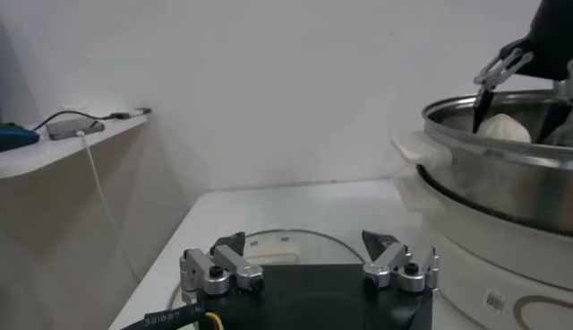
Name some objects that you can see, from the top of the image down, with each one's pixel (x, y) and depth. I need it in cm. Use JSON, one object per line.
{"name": "white steamed bun", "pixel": [503, 126], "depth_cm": 39.0}
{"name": "dark teal object", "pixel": [12, 137], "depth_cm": 43.9}
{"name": "white wall shelf", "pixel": [18, 161], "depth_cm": 38.2}
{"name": "white electric steamer pot", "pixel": [498, 214], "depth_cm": 26.7}

